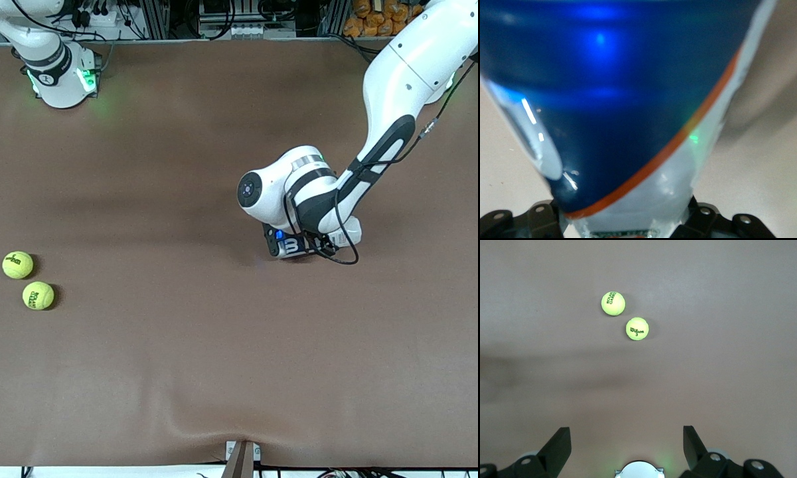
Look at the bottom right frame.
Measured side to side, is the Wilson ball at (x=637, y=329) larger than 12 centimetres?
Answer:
no
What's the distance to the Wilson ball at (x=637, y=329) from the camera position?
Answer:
around 0.548 metres
